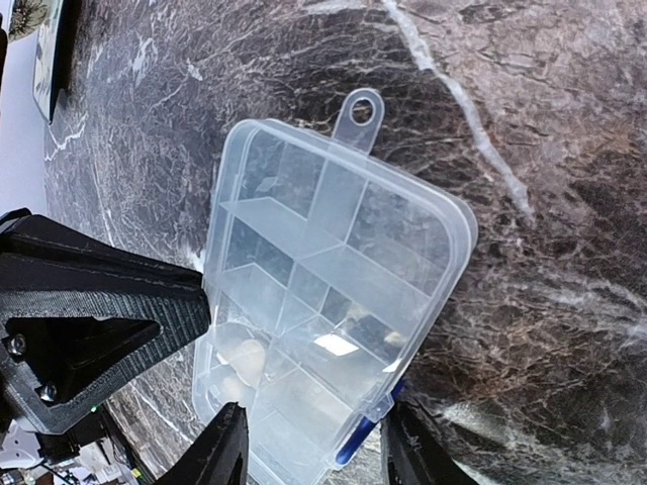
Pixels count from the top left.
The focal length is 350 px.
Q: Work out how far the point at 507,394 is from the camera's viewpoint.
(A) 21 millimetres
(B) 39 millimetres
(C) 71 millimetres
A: C
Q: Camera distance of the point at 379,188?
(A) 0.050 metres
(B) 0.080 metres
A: B
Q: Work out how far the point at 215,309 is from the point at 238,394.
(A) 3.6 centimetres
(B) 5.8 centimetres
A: A
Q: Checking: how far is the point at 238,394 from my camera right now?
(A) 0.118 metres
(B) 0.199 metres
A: A
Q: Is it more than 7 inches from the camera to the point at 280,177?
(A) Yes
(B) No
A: B
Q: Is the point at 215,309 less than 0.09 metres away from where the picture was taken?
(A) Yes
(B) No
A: B
